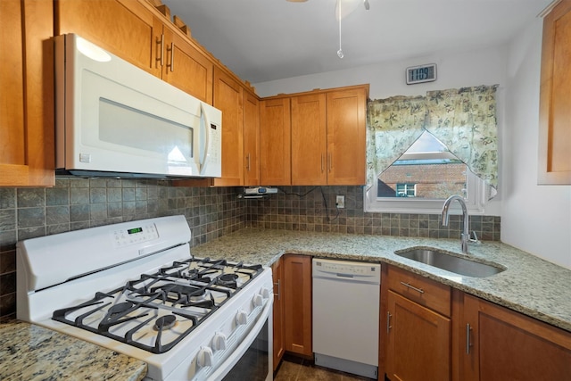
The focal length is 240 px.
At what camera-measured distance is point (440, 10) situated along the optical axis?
143 cm

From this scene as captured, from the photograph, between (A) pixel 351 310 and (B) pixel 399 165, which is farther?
(B) pixel 399 165

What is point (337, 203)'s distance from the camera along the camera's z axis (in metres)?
2.19

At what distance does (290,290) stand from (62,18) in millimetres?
1744

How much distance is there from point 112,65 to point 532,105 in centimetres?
228

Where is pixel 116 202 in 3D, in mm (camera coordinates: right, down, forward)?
(-866, 59, 1212)

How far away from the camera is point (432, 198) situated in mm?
2039

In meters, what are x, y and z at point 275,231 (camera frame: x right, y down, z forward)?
(-0.10, 0.40, 2.30)

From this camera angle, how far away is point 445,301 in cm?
121

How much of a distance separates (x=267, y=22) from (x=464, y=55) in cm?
159

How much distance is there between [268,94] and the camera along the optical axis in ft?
8.02

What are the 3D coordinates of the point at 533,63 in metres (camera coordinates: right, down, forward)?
(1.57, -0.80, 1.49)

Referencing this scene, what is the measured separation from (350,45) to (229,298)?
1.90 metres

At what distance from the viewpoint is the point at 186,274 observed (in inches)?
47.4

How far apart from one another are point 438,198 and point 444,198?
4 centimetres

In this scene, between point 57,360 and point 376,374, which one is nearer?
point 57,360

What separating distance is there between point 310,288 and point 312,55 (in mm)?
1819

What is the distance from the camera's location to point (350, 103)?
1.87 metres

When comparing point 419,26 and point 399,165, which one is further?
point 399,165

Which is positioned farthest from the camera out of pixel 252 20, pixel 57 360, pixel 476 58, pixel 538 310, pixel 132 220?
pixel 476 58

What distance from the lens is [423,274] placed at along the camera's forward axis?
4.22 feet

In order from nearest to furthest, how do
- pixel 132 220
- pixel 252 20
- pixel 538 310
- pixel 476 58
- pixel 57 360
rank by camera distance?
pixel 57 360 < pixel 538 310 < pixel 132 220 < pixel 252 20 < pixel 476 58

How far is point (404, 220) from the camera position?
2043 millimetres
